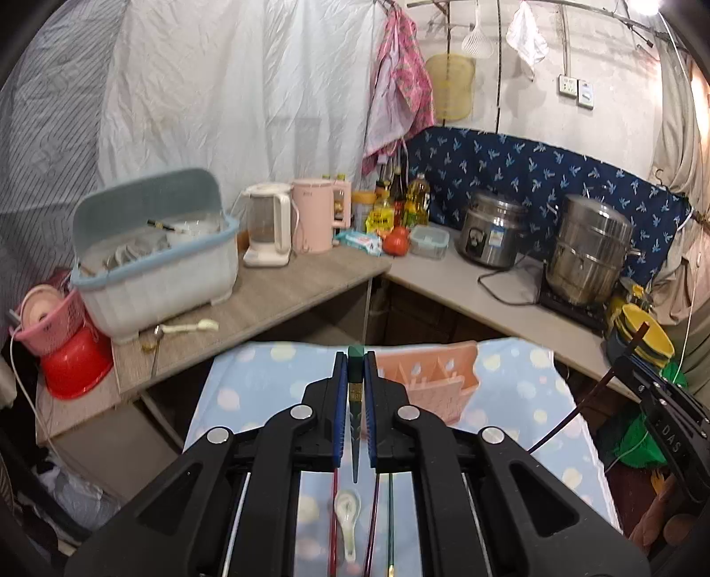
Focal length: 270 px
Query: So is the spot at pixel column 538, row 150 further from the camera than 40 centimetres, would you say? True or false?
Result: True.
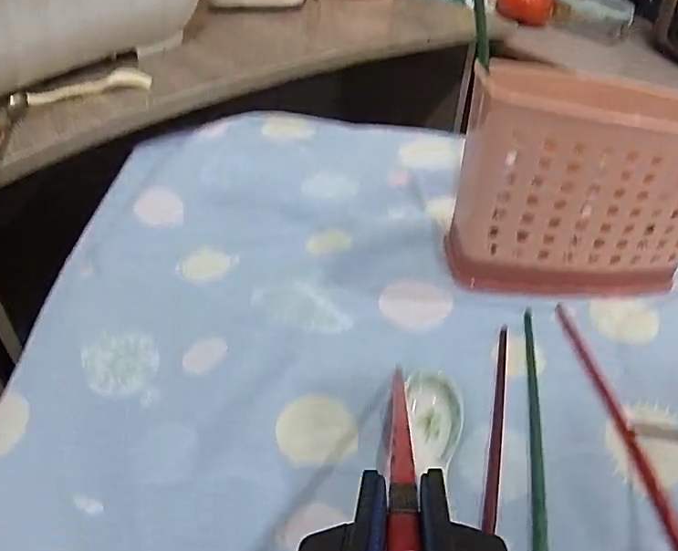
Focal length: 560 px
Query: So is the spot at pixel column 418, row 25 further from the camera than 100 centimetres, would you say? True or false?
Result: False.
